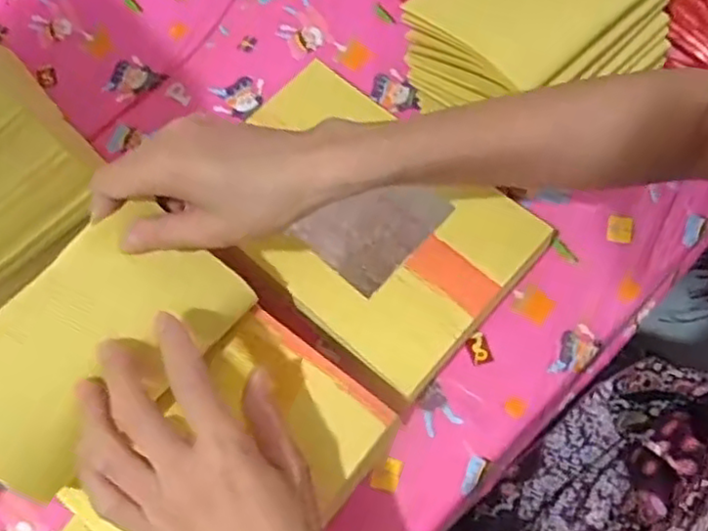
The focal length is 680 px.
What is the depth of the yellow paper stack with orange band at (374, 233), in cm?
50.0
